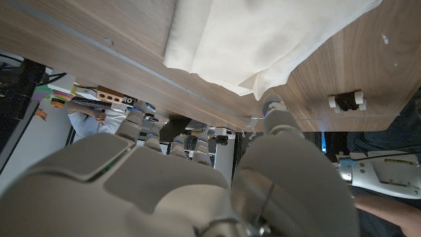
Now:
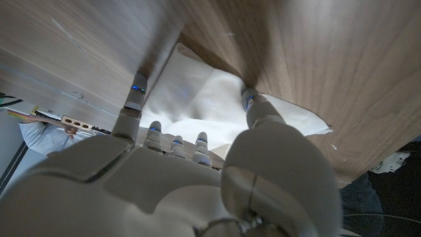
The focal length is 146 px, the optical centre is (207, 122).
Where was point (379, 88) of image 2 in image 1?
out of view
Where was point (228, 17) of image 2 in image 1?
out of view
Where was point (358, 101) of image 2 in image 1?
out of view
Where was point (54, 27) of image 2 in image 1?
out of view
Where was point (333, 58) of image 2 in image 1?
out of view
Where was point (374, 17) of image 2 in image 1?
out of view
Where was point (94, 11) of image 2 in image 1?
out of view
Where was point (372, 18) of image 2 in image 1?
out of view
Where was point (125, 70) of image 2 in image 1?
out of view
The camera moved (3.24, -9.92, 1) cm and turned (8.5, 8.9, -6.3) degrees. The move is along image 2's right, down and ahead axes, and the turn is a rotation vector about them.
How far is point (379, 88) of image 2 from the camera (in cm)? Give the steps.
Same point in image 1: out of view, so can't triangulate
Estimated depth ≈ 10.1 cm
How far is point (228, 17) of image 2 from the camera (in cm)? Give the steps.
Same point in image 1: out of view, so can't triangulate
Estimated depth ≈ 7.8 cm
